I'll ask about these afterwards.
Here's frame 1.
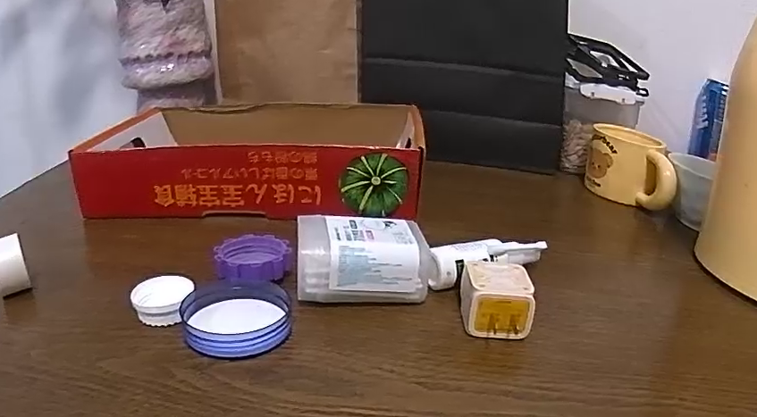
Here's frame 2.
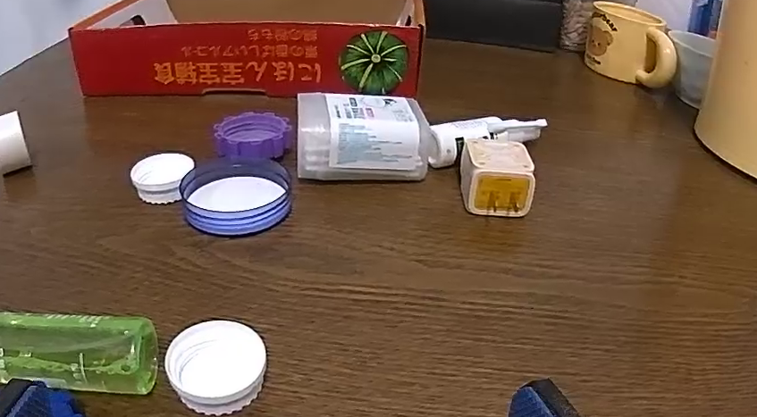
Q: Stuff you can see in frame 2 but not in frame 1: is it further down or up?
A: Down.
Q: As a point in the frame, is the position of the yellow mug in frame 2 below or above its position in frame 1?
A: Above.
